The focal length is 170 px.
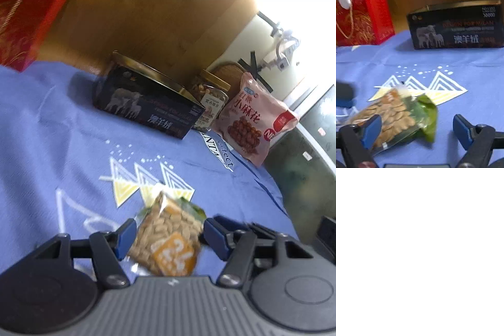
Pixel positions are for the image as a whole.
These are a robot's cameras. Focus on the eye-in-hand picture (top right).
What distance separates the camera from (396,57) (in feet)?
1.156

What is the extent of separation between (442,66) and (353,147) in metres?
0.221

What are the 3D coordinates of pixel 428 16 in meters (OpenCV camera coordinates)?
(0.017, -0.136, 0.323)

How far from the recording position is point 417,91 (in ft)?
0.777

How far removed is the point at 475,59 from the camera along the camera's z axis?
0.883ft

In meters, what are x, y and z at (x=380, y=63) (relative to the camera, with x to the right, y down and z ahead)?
(-0.080, -0.041, 0.338)

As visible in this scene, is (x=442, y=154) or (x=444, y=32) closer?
(x=442, y=154)

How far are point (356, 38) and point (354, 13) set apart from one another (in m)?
0.088

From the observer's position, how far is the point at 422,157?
0.147 meters

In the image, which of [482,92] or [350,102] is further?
[482,92]

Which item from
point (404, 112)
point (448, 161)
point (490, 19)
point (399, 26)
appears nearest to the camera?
point (448, 161)

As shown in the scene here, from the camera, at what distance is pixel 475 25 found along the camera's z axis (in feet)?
0.957

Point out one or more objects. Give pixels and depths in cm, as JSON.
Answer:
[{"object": "black box", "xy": [457, 27], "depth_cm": 30.9}, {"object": "packet", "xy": [396, 113], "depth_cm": 17.5}, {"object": "red gift bag", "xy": [359, 15], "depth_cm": 45.9}]

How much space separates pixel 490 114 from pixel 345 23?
518mm

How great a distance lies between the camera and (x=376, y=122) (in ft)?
0.395

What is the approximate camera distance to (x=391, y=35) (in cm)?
54.3

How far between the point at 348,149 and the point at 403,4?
1.760 feet

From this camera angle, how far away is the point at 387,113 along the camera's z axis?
0.585 feet
